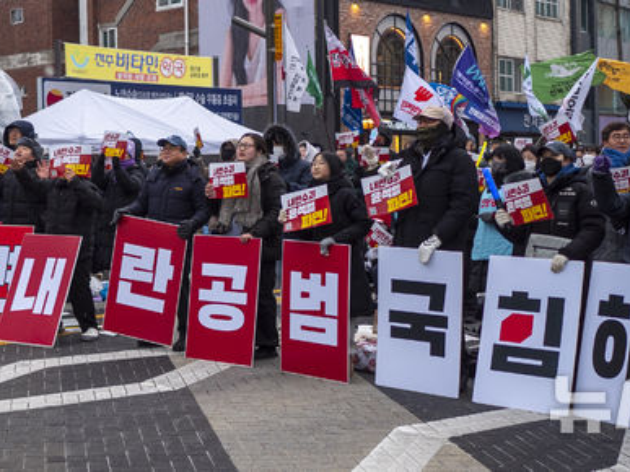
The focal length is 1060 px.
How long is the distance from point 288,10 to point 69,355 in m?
26.1

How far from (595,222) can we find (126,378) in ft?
11.5

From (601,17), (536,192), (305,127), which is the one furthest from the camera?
(601,17)

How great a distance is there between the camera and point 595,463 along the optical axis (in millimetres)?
5564

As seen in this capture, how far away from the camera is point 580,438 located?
608 centimetres

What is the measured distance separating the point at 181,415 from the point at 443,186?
2415 millimetres

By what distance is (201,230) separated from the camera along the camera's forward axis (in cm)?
977

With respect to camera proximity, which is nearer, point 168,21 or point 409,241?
point 409,241

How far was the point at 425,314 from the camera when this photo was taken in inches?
279

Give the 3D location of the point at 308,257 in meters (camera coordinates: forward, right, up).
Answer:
(7.66, -0.05, -0.16)

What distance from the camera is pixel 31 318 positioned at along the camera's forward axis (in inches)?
355

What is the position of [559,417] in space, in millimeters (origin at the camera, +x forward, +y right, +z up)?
(6533, 1474, -1099)

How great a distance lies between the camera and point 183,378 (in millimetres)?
7704

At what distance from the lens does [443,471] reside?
17.5 feet

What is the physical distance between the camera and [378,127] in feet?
56.3

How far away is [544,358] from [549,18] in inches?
1491

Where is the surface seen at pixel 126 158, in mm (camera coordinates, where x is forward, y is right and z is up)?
(13266, -2380, 976)

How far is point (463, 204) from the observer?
24.0 feet

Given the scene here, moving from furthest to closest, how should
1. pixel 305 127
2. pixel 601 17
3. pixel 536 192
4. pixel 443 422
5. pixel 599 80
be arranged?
pixel 601 17, pixel 305 127, pixel 599 80, pixel 536 192, pixel 443 422

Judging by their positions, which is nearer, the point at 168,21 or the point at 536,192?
the point at 536,192

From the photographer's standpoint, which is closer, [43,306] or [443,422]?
[443,422]

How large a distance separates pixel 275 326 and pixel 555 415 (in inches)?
106

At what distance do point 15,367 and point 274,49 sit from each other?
10.9 meters
